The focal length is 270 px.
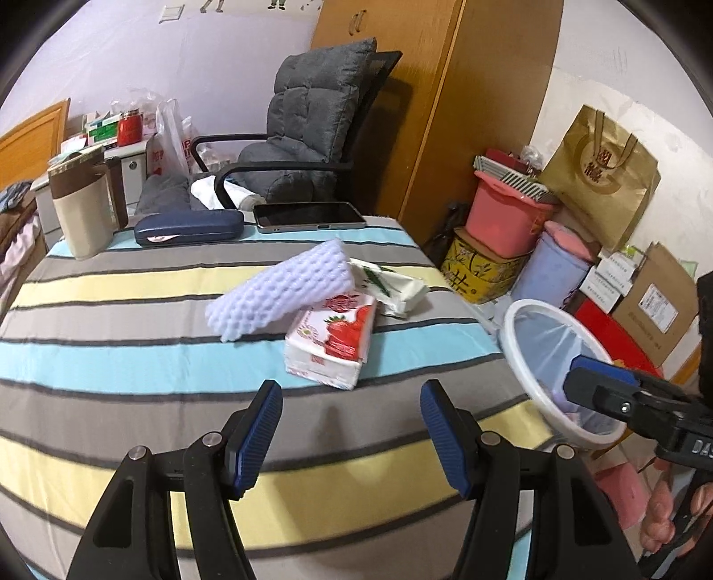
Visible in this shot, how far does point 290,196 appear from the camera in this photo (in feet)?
1.575

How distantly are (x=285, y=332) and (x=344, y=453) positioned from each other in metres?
0.107

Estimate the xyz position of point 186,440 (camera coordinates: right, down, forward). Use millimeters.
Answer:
(-103, 78, 133)

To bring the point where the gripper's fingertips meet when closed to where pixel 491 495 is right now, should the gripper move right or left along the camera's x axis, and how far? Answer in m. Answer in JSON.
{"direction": "right", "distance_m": 0.035}

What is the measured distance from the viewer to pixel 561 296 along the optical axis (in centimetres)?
64.1

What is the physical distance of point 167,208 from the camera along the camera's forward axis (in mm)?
430

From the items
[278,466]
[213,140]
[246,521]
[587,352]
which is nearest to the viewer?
[246,521]

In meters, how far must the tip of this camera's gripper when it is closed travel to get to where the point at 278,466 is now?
0.071

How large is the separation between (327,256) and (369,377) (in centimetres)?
9.4

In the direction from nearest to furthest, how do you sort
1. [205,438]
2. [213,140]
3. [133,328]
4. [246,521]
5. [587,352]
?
1. [205,438]
2. [246,521]
3. [133,328]
4. [587,352]
5. [213,140]

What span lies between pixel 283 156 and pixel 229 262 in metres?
0.399

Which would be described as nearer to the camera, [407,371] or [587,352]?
[407,371]

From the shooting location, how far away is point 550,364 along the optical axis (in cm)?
36.8

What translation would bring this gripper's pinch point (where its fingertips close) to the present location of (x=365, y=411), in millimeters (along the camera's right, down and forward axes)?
(9, 33, 49)

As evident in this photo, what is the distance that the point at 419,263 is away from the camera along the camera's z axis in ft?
1.147

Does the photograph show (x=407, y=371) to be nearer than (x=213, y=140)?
Yes

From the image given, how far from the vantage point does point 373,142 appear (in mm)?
631

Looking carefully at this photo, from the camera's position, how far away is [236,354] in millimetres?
190

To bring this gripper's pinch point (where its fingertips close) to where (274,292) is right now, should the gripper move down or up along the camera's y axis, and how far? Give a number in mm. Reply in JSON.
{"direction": "up", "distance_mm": 48}

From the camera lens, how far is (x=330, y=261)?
0.176 metres

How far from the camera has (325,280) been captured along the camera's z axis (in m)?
0.178

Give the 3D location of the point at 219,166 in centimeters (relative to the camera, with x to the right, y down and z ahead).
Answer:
(-51.2, -55.6, 84.6)

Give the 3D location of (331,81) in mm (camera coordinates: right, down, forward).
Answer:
(-42, -443, 387)

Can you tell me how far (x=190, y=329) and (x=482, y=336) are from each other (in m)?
0.277

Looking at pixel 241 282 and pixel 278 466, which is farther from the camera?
pixel 241 282

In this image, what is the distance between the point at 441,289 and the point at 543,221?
64.7 cm

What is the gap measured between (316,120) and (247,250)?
0.356 meters
